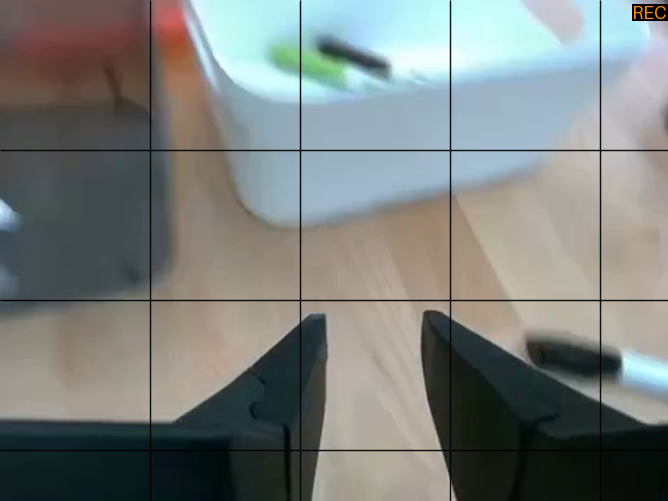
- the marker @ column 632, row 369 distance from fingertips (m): 0.146
